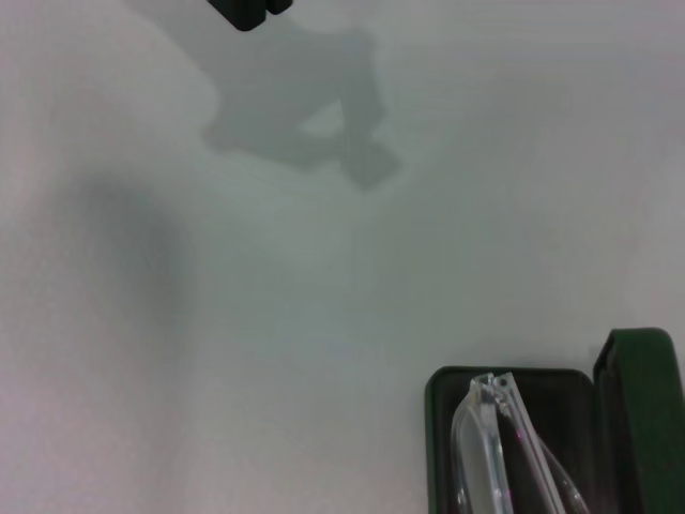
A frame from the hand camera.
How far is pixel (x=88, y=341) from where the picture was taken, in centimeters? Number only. 26.3
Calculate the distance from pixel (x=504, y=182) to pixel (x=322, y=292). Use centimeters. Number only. 10.1
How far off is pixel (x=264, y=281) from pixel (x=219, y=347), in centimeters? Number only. 3.4
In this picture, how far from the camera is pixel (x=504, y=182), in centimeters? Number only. 30.4
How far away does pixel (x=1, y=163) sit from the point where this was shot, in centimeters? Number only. 29.0
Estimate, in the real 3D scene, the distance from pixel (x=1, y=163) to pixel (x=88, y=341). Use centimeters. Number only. 9.4
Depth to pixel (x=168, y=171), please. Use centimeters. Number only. 29.4
